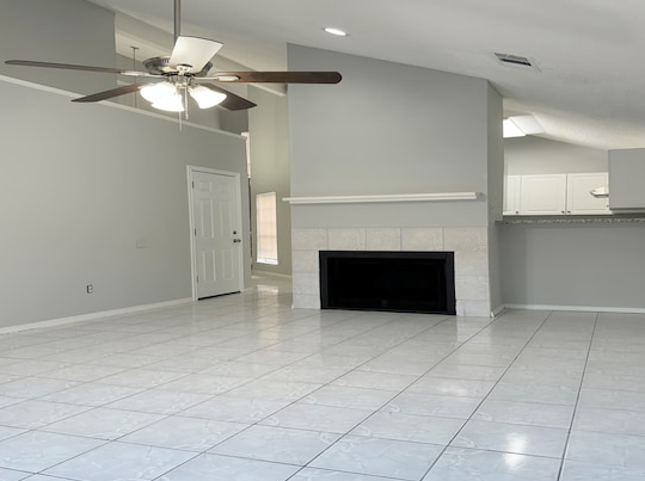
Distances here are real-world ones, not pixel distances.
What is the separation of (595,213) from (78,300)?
7.43m

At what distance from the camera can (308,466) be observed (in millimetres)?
2555

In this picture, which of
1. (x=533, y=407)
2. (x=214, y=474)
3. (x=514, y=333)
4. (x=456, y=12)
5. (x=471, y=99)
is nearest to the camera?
(x=214, y=474)

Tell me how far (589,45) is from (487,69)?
191 cm

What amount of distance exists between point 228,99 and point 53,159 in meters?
2.88

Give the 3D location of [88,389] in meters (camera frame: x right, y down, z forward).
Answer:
(-1.41, 0.90, 3.82)

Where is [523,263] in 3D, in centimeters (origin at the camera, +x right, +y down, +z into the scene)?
(228, 26, 730)

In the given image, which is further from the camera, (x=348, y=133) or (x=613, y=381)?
(x=348, y=133)

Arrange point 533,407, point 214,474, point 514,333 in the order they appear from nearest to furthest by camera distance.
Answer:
point 214,474, point 533,407, point 514,333

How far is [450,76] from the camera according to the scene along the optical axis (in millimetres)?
6731

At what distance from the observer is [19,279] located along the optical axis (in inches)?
241

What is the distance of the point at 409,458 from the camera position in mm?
2627

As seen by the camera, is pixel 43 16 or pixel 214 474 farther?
pixel 43 16

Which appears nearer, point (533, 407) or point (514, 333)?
point (533, 407)

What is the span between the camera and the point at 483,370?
422 centimetres

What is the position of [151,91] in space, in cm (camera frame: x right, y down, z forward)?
(-110, -96, 405)

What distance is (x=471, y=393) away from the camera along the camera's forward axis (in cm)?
364

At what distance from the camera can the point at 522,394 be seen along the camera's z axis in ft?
11.8

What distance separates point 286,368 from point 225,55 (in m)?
5.60

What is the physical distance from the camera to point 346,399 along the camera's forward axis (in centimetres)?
355

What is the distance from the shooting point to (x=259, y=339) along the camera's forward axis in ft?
18.0

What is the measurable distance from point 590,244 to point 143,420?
5.47 m

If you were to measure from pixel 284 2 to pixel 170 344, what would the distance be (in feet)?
9.66
